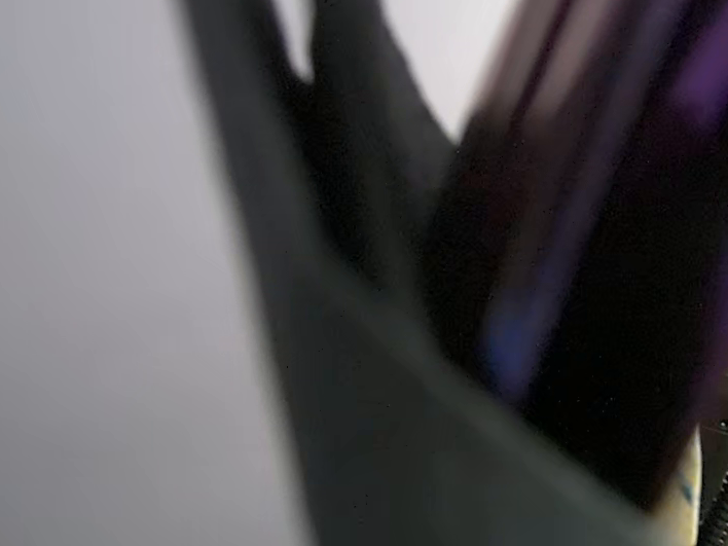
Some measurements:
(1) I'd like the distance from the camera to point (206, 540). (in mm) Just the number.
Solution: 746
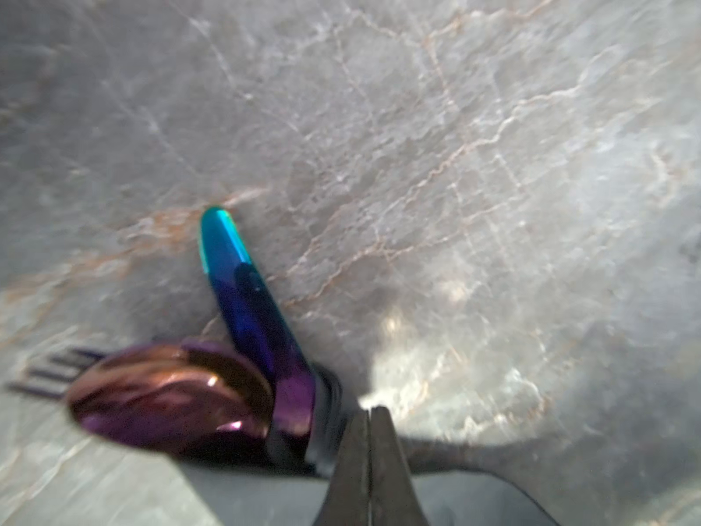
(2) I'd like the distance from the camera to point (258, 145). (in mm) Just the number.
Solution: 79
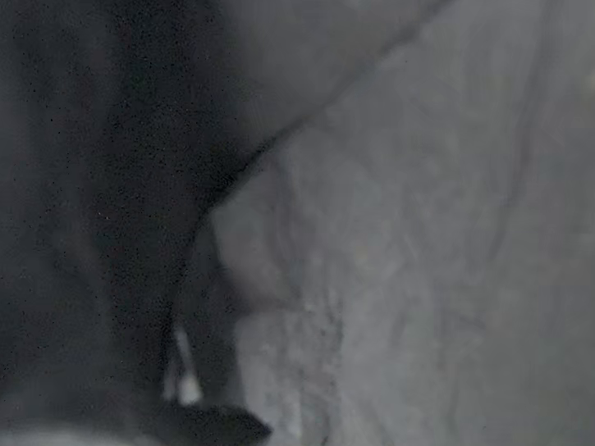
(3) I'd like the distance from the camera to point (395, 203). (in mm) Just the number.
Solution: 64
